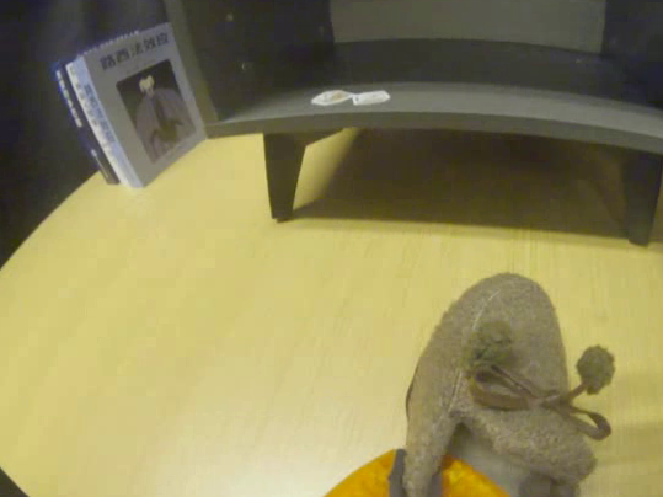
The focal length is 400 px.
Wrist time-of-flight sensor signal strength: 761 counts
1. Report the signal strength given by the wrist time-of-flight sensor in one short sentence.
The signal strength is 761 counts.
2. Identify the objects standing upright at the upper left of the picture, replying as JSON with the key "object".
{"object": "books"}
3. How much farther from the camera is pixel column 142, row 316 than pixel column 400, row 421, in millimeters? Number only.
125
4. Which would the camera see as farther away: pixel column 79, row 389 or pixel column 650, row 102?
pixel column 79, row 389
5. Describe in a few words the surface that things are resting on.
A light wooden tabletop
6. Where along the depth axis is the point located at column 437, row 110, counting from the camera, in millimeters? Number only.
254
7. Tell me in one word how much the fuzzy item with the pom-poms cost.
Unknown
